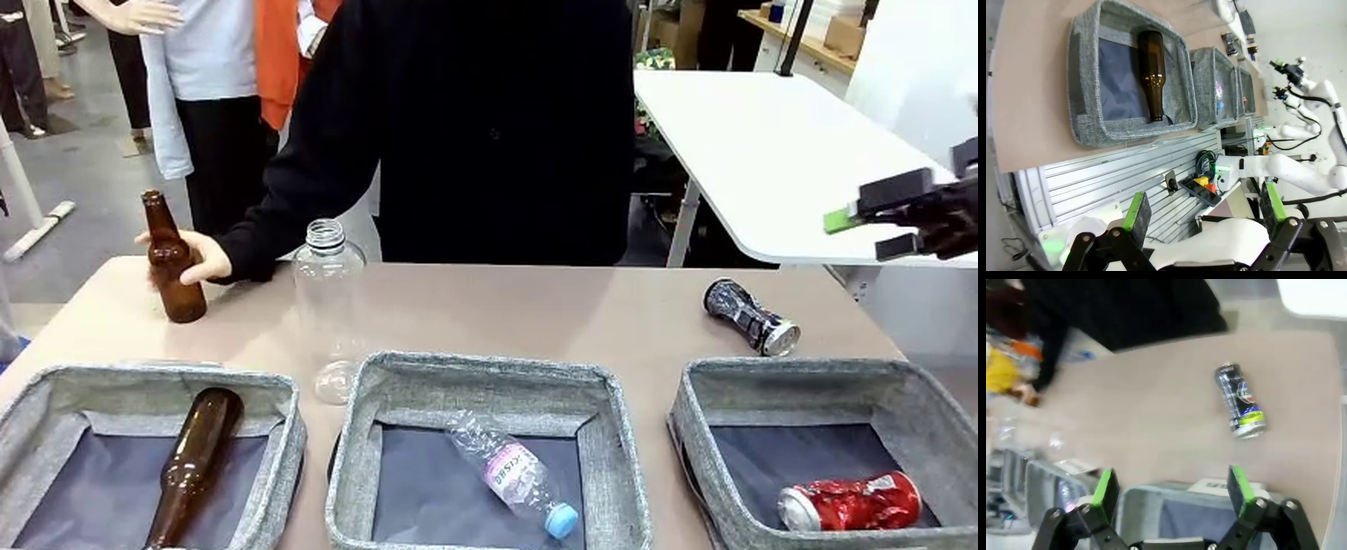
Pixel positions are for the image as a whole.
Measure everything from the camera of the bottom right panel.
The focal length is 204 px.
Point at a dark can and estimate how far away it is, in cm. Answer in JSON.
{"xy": [1239, 401], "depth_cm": 32.6}
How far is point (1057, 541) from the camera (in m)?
0.071
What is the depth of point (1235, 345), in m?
0.407
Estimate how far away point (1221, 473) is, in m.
0.356
